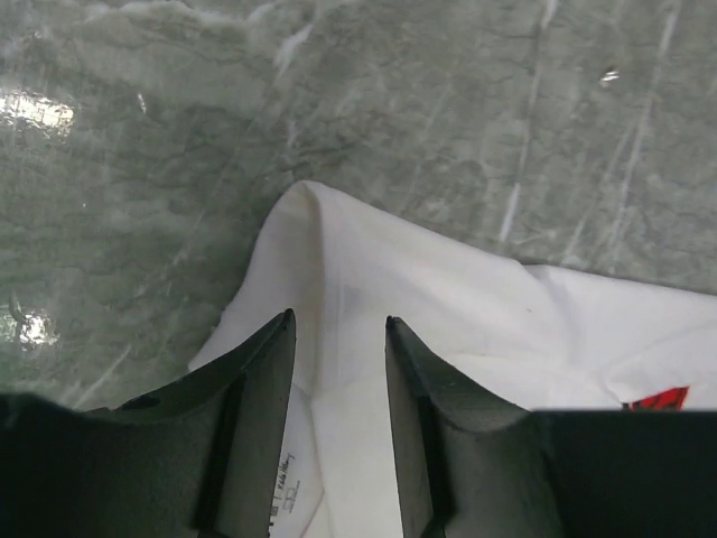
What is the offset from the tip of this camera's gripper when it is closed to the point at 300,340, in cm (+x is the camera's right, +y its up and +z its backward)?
(-2.0, -1.4, -5.4)

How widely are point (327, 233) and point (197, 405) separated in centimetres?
13.1

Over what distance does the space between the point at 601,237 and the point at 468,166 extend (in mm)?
124

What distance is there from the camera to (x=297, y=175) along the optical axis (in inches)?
7.25

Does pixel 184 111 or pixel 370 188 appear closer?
pixel 184 111

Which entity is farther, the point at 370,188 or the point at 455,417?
the point at 370,188

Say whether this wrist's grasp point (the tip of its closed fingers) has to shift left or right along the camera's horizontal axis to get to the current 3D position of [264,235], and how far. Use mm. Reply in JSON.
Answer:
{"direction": "left", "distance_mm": 33}

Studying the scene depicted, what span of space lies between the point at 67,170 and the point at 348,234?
110 mm

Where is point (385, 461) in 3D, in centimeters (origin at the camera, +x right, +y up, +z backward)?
(1.6, -10.5, -24.3)

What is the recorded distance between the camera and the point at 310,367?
0.685ft

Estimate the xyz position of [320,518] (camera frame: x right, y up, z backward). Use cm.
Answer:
(-1.9, -13.3, -23.4)

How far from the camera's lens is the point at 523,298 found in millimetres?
262

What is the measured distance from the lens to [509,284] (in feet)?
0.835

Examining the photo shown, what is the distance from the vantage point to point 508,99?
22.3cm

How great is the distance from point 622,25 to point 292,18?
197mm

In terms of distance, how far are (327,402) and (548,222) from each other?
16.4cm

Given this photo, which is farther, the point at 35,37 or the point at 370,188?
the point at 370,188

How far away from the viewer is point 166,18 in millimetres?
150

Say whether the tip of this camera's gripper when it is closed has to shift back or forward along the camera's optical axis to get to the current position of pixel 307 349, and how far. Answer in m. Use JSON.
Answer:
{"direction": "forward", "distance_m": 0.057}

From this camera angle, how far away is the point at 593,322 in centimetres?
29.9

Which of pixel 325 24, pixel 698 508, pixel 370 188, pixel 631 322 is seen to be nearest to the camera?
pixel 698 508

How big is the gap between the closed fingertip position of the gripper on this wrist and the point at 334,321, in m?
0.060

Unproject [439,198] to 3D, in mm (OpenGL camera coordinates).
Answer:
(41, 36, -219)

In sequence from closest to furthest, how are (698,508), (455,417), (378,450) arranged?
(698,508)
(455,417)
(378,450)

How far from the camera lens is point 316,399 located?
0.214 m

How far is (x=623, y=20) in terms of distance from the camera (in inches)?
9.68

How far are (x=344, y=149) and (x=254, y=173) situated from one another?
4.1cm
